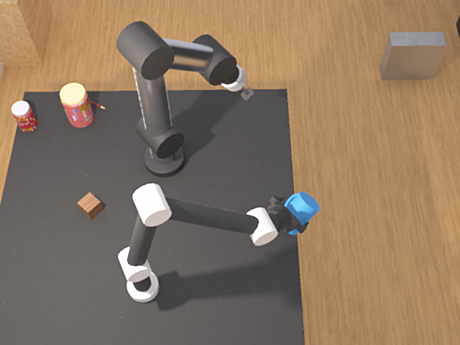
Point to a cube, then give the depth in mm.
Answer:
(90, 205), 1865 mm

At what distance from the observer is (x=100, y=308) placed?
175.0cm

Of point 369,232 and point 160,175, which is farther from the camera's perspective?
point 369,232

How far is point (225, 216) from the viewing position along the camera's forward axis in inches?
58.68

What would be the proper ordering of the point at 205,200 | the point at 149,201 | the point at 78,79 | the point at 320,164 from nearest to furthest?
1. the point at 149,201
2. the point at 205,200
3. the point at 320,164
4. the point at 78,79

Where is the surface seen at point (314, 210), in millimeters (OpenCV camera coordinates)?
(247, 110, 1764)

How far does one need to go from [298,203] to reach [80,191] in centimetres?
71.0

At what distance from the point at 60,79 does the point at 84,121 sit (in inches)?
57.36

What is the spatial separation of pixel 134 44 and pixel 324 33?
7.364 ft

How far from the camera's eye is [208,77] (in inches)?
68.49

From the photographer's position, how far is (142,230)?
4.749 feet

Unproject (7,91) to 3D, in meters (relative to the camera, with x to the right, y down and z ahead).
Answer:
(-1.235, -0.449, 3.349)

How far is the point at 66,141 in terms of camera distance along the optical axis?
6.728 feet

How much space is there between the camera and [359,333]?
2638 millimetres

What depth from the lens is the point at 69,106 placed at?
1.974 meters

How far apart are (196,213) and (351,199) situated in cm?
167.9

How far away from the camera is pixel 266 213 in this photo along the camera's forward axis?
1580 mm

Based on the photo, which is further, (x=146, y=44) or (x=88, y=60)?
(x=88, y=60)
